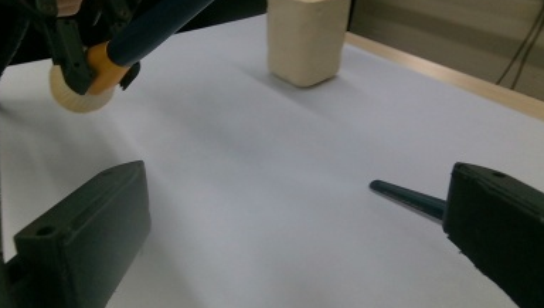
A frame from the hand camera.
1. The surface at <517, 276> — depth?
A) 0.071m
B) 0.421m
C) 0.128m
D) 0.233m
A)
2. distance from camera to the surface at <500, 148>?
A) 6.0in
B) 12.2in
B)
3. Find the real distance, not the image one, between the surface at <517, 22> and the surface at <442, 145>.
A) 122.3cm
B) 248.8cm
A)
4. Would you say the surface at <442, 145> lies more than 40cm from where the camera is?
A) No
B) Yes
A)
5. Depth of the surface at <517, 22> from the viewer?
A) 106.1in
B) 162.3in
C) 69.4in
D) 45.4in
D)
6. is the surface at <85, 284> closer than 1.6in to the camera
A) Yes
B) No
B)
